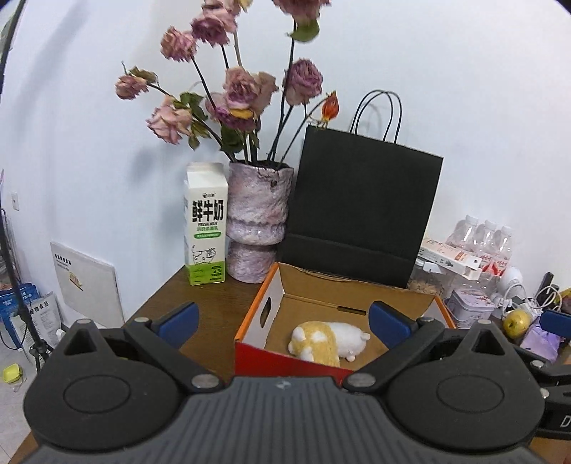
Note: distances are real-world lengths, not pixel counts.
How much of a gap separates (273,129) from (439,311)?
19.73 inches

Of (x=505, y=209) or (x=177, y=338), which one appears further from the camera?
(x=505, y=209)

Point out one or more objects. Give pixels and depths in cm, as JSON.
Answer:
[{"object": "cardboard box", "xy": [282, 357], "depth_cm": 28.6}, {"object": "brown wooden table", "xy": [211, 314], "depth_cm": 44.0}]

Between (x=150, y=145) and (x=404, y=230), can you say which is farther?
(x=150, y=145)

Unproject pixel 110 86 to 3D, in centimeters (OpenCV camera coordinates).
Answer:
(-50.3, -43.9, 55.7)

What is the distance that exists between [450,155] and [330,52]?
34.7cm

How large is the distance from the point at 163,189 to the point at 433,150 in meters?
0.660

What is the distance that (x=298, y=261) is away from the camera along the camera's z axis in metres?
0.515

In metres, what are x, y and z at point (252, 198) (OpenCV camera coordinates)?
(-0.056, -0.072, 0.471)

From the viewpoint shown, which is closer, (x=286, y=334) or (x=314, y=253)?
(x=286, y=334)

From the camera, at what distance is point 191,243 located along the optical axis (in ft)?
1.553

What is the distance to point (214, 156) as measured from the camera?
0.587 meters

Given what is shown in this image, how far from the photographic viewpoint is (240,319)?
1.447 feet

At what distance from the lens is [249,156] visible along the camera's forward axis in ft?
1.649

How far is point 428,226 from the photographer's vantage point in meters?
0.557

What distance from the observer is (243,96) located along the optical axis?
33.5cm

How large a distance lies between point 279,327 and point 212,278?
17.7cm

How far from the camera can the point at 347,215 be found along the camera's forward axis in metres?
0.471
